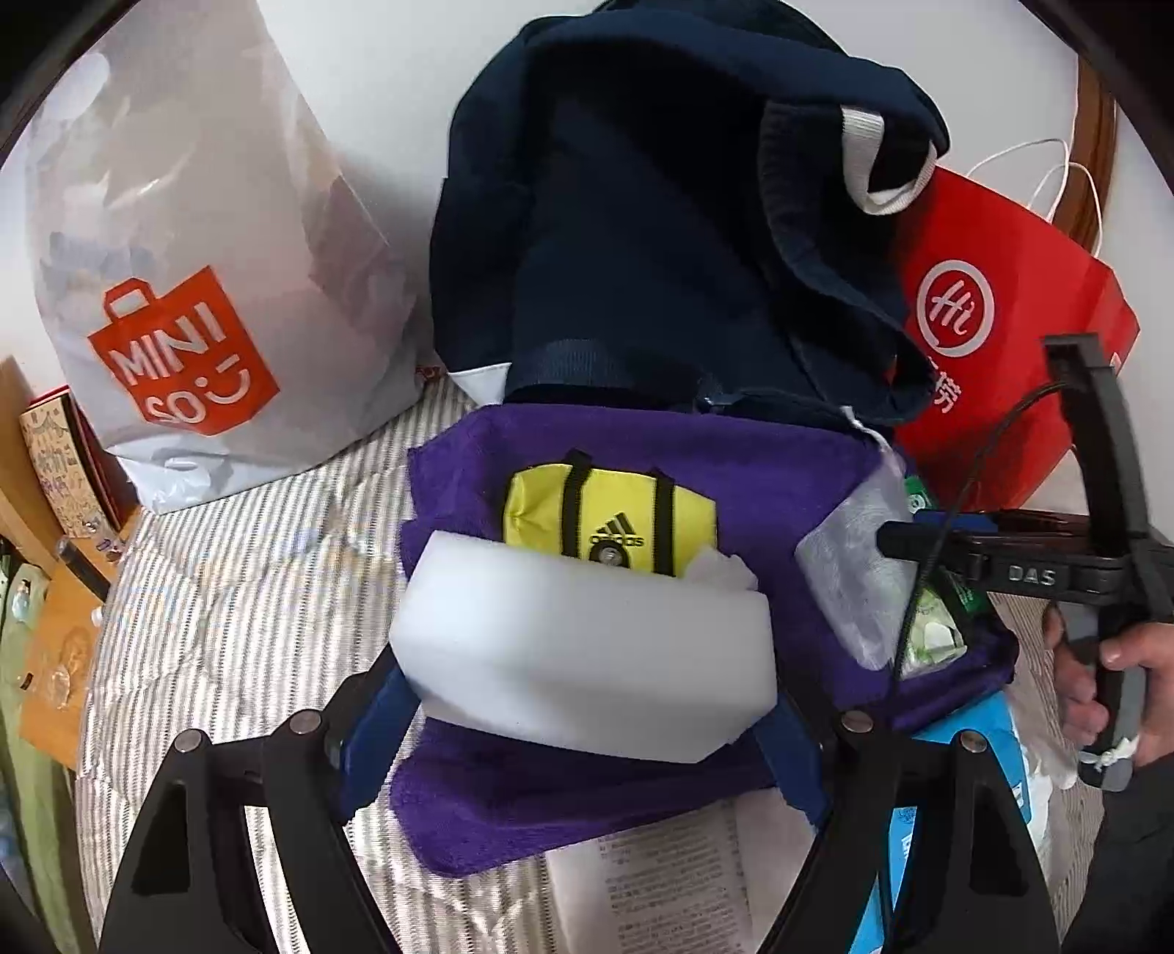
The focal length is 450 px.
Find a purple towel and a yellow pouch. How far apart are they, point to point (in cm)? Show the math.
Purple towel: pixel (475, 800), depth ≈ 12.2 cm
Yellow pouch: pixel (572, 508), depth ≈ 22.6 cm
Offset in the image plane ≈ 10.0 cm
Depth offset = 22.6 - 12.2 = 10.4 cm
Distance = √(offset in the image plane² + depth offset²) = √(10.0² + 10.4²) = 14.4 cm
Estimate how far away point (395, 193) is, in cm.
25.9
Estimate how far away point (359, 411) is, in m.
0.255
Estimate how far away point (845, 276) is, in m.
0.265
